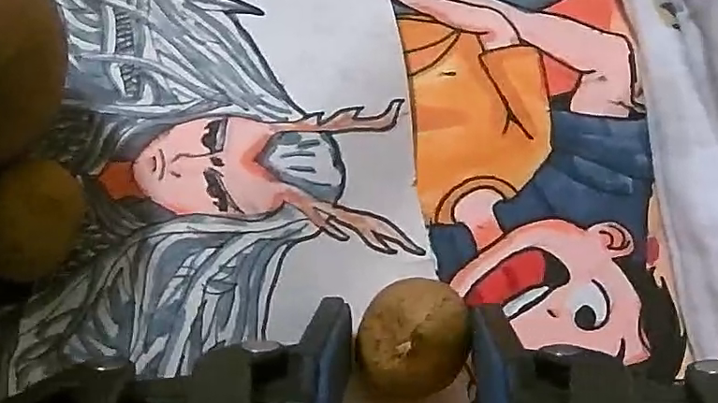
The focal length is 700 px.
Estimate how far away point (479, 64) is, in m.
0.219
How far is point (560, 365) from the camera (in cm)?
10.4
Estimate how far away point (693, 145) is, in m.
0.204
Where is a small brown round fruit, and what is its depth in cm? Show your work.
Position in the image: (415, 330)
Edges: (412, 279), (412, 398)
Span in the image = 398 - 279 = 119 px
Real span ≈ 2.6 cm
Distance from the camera = focal length × real span / span in the image = 700 × 2.6 / 119 = 15.3 cm
